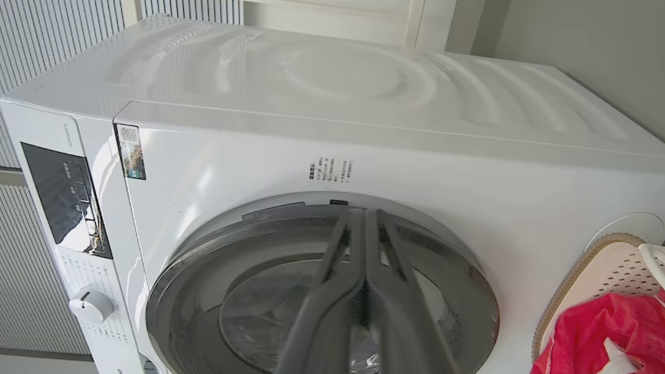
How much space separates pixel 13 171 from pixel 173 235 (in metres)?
1.572

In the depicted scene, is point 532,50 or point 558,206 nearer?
point 558,206

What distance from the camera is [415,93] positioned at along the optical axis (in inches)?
23.22

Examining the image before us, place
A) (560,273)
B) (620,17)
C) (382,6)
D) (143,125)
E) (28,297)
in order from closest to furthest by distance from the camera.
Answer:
(143,125)
(560,273)
(620,17)
(382,6)
(28,297)

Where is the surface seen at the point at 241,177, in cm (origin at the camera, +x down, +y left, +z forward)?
(-1.1, 10.8, 47.2)

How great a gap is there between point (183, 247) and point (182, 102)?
173mm

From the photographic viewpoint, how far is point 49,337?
2042 mm

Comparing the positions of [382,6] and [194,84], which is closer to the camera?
[194,84]

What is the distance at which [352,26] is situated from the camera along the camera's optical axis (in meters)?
1.355

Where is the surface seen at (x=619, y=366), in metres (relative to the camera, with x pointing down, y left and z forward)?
(0.211, -0.337, 0.445)

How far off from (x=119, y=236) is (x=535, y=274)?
55.9 cm

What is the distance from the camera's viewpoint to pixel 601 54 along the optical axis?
69.8 cm

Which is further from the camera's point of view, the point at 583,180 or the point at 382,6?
the point at 382,6

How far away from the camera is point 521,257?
524mm

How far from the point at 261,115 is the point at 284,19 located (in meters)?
0.989

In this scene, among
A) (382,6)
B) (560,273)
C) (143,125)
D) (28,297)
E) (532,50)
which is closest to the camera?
(143,125)

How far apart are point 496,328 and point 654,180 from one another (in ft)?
0.891

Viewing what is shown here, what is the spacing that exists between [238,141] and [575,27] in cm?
74.0

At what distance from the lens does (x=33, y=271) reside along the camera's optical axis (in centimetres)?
188.5

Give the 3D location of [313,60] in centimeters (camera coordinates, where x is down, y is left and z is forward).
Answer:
(-22.0, 3.5, 69.9)

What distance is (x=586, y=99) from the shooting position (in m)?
0.665

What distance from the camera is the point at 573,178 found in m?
0.457

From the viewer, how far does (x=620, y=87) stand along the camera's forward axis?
0.646 m
